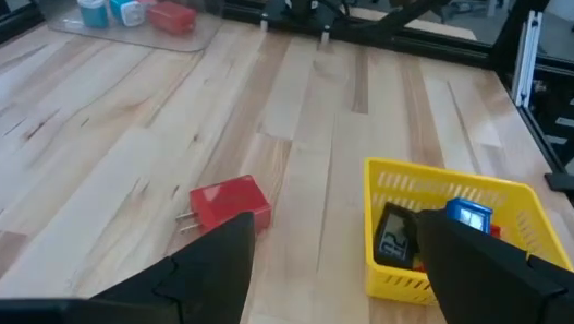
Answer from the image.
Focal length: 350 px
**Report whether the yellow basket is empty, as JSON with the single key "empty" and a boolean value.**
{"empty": false}

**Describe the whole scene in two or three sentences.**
A light wooden tabletop is seen from a gripper whose dark fingers show at the bottom edge. A red plug-like object with metal prongs lies on the table, and a yellow slotted basket holding several small items is to its right. At the back are a clear container with blue and red items in it and a black frame along the table's edge.

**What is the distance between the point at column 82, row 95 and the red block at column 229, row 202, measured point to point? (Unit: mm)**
As the crow flies, the point at column 82, row 95 to the red block at column 229, row 202 is 257 millimetres.

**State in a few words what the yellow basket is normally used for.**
Holding and storing small items

